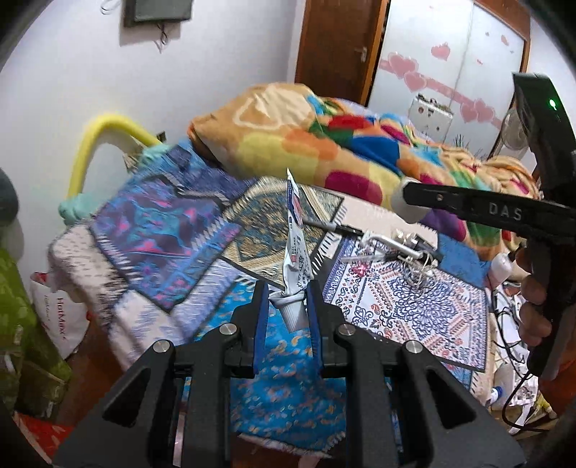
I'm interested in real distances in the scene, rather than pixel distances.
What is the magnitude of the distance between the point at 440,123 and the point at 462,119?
532mm

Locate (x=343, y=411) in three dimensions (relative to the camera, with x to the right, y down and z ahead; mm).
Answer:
(75, 243, 219)

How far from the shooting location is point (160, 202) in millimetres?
354

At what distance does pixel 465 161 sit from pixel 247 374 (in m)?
1.110

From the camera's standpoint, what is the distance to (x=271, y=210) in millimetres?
400

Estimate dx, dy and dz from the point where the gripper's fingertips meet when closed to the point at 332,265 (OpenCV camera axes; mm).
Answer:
(66, 15, 193)

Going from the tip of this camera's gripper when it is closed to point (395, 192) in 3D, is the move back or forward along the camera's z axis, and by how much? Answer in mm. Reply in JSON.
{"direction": "forward", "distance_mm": 62}

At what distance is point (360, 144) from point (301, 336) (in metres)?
0.506

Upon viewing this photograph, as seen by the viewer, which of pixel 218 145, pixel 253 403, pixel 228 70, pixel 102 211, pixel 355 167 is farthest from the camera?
pixel 228 70

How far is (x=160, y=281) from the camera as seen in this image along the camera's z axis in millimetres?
260

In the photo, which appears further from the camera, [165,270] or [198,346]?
[165,270]

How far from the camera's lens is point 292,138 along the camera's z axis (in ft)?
1.694

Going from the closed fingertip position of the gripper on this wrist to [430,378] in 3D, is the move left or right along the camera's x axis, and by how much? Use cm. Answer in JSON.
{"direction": "right", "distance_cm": 4.7}

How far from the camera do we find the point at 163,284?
259mm

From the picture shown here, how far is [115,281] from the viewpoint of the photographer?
218mm

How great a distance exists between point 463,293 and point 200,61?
1657 millimetres

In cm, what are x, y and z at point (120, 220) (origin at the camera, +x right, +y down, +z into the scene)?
(-28.2, -2.0, 29.1)

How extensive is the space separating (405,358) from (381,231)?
353 millimetres

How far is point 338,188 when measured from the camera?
477mm

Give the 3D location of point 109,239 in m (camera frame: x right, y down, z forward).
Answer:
(-0.280, 0.012, 0.262)

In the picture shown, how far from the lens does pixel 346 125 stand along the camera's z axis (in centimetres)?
62.1

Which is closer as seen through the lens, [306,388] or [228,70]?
[306,388]

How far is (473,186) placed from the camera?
0.455 metres

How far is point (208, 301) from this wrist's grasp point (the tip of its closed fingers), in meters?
0.176

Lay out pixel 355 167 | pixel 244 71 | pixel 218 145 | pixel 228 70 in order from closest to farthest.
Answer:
pixel 355 167 < pixel 218 145 < pixel 228 70 < pixel 244 71

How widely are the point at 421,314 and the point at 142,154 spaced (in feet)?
2.905

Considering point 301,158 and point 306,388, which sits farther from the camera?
point 301,158
